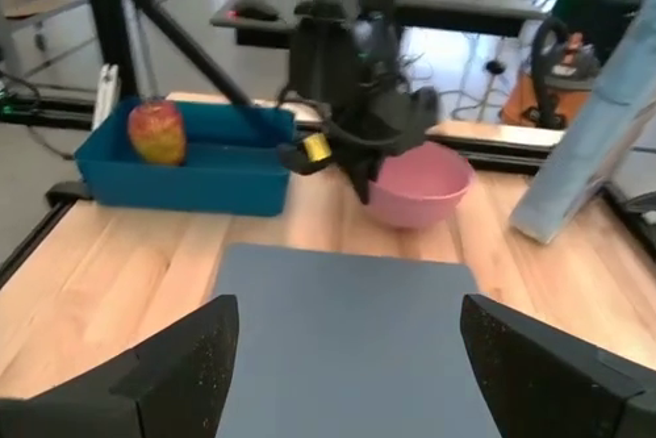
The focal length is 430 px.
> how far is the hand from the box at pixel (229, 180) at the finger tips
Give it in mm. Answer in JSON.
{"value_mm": 401}
